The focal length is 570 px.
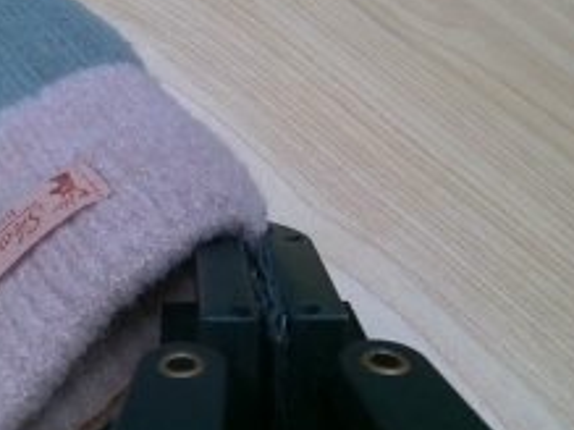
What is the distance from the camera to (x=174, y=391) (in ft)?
0.210

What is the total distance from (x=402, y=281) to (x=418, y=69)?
0.267 feet

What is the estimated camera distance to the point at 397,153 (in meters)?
0.188

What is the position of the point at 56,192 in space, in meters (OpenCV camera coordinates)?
(-0.039, -0.004, 0.093)

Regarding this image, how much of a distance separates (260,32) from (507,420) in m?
0.141

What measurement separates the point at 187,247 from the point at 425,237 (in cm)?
9.9

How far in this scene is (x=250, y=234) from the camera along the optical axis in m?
0.104

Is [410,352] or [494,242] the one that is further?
[494,242]

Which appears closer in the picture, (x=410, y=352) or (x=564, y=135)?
(x=410, y=352)

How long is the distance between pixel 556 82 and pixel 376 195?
0.294 feet

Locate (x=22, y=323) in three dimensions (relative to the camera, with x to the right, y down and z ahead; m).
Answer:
(-0.042, 0.017, 0.084)

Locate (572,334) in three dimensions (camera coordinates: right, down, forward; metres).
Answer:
(0.078, 0.034, 0.171)

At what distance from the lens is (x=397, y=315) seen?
0.160 meters

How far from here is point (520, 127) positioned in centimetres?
20.5

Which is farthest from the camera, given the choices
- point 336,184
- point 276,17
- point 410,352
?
point 276,17

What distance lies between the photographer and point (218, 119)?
0.178 m

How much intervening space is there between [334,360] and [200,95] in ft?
0.406

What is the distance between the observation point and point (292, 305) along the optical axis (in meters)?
0.079

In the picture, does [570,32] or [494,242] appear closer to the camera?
[494,242]

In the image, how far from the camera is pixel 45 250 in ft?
0.301

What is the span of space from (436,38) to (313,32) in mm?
46

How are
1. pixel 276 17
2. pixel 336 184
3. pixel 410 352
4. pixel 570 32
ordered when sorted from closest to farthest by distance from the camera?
1. pixel 410 352
2. pixel 336 184
3. pixel 276 17
4. pixel 570 32

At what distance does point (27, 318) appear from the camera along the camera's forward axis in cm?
8.5
